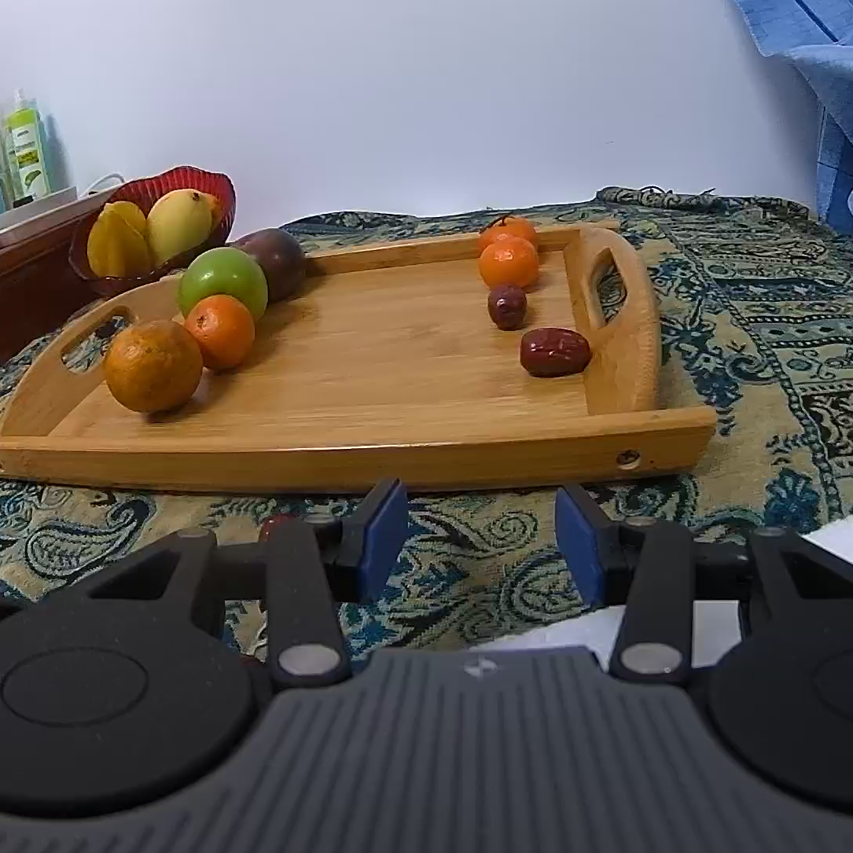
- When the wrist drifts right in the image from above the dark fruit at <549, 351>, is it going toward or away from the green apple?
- away from
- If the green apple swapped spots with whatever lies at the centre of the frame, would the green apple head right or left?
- right
